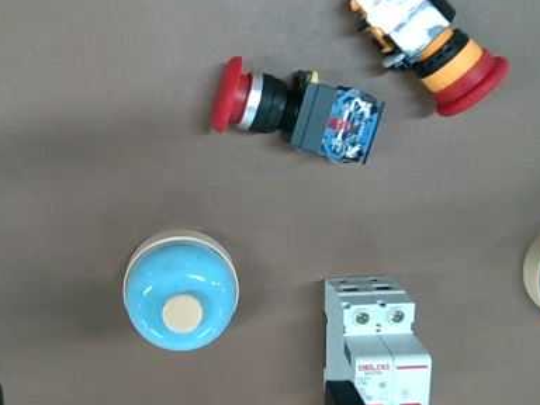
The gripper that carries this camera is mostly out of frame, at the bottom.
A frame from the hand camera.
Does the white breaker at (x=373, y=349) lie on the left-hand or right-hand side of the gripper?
Right.
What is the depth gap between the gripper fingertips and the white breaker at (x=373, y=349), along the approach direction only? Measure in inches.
3.6 inches.
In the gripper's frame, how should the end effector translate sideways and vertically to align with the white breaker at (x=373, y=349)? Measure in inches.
Right 3.7 inches, down 1.0 inches.
